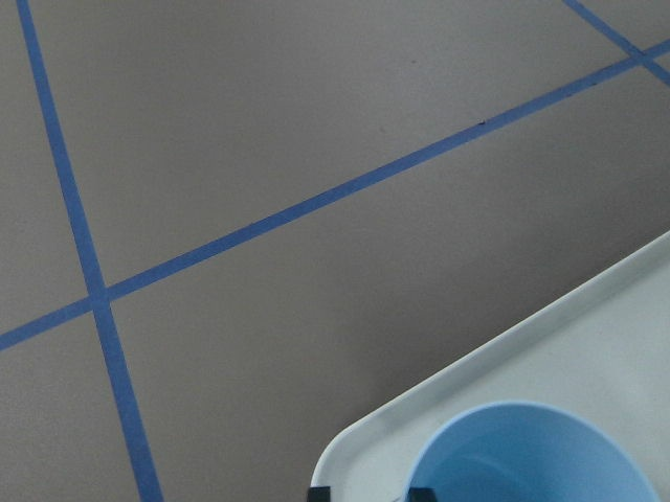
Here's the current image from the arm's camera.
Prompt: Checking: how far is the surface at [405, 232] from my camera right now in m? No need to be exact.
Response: I'd say 0.29 m.

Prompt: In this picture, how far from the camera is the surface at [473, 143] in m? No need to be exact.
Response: Roughly 0.32 m.

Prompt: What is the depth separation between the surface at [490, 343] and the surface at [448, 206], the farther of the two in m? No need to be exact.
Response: About 0.05 m.

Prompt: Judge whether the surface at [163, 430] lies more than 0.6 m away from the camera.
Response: no

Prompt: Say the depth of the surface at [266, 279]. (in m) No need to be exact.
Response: 0.28 m from the camera.

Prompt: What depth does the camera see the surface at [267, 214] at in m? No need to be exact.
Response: Its depth is about 0.30 m.

